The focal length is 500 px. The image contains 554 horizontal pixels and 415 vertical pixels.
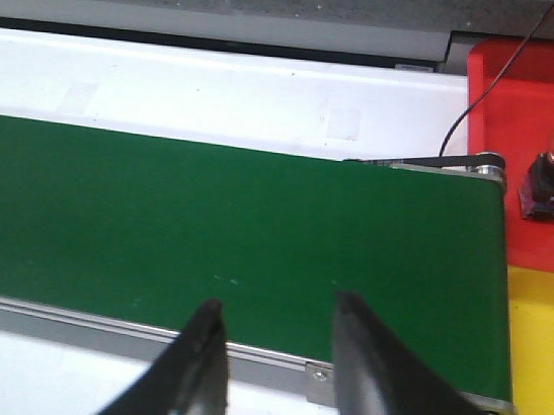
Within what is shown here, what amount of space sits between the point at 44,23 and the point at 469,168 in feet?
1.66

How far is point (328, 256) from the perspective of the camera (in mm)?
318

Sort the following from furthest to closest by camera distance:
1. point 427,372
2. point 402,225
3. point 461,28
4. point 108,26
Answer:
point 108,26 → point 461,28 → point 402,225 → point 427,372

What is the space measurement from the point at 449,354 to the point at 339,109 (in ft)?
0.92

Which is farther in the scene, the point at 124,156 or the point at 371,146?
the point at 371,146

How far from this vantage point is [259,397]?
1.115 feet

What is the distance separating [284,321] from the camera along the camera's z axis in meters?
0.29

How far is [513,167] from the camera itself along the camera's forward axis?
44.1 cm

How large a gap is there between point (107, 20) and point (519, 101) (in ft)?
1.46

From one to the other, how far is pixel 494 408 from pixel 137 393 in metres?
0.24

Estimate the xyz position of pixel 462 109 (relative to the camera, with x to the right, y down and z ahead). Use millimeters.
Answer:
(179, -94, 483)

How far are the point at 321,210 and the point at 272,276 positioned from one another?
5.9cm

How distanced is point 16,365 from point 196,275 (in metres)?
0.16

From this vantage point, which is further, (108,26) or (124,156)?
(108,26)

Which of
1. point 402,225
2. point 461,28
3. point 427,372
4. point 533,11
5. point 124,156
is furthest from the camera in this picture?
point 461,28

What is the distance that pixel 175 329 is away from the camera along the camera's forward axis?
0.30 m

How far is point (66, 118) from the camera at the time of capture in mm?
503

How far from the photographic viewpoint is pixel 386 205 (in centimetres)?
33.7

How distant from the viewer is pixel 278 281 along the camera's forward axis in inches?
12.20

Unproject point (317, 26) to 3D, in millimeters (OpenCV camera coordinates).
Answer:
(41, -185, 508)

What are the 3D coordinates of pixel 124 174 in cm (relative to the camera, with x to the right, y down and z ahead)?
(-11.2, -2.4, 36.4)

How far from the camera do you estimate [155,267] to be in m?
0.32

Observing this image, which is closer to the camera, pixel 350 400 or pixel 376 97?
pixel 350 400
